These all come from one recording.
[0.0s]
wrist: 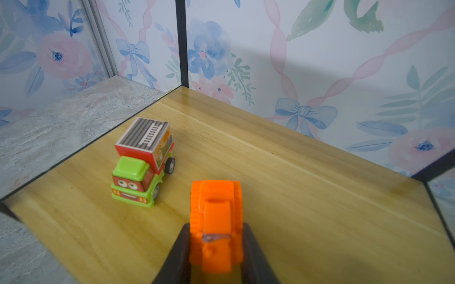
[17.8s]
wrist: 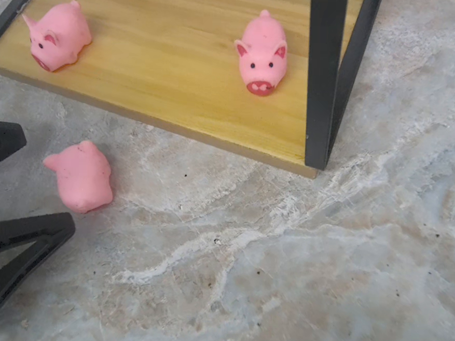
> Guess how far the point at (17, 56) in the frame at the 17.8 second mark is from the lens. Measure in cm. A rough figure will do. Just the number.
30
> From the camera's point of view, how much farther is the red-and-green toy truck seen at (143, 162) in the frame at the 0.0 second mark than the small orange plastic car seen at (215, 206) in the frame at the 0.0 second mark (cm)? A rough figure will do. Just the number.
3
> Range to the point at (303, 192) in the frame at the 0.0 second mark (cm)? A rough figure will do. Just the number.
14
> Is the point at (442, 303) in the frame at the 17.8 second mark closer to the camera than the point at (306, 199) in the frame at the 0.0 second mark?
no
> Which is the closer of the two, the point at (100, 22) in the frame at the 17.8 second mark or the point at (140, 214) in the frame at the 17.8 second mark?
point at (140, 214) in the frame at the 17.8 second mark
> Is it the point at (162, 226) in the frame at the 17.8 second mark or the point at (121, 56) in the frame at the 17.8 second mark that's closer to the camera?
point at (162, 226) in the frame at the 17.8 second mark
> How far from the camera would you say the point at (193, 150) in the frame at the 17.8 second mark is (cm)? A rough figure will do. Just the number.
24
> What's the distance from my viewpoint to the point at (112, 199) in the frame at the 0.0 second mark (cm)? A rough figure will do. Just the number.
12
